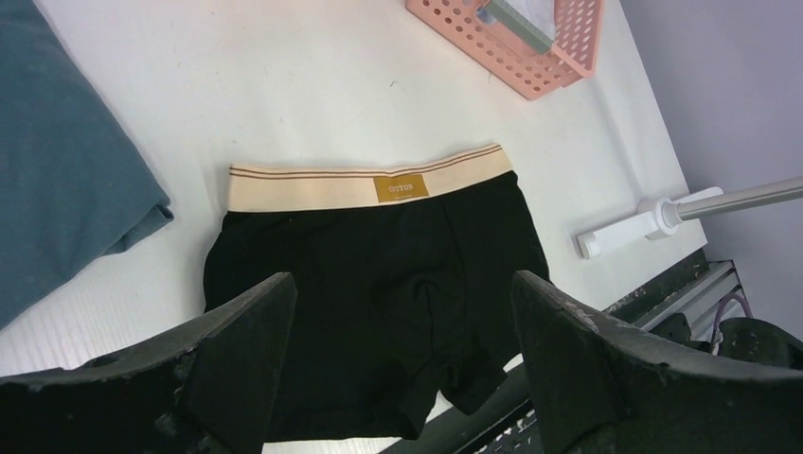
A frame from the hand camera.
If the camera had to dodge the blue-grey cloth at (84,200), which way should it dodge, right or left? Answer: Right.
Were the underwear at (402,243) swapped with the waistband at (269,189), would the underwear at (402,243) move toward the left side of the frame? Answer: Yes.
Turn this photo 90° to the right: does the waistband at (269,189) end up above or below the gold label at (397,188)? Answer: Above.
